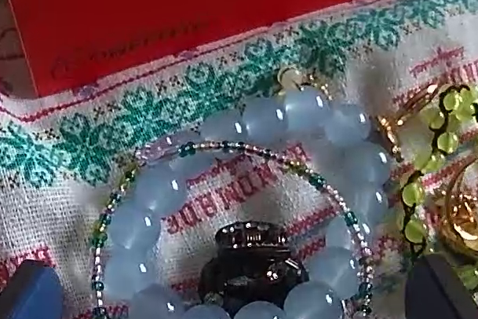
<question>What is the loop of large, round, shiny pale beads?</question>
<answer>It is a beaded bracelet.</answer>
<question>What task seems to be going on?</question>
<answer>The gripper seems to be reaching towards jewellery and small accessories laid on a patterned cloth, perhaps to pick one up.</answer>
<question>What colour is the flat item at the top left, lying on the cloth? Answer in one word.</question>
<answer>Red</answer>
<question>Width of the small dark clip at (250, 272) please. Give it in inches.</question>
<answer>0.8 inches.</answer>
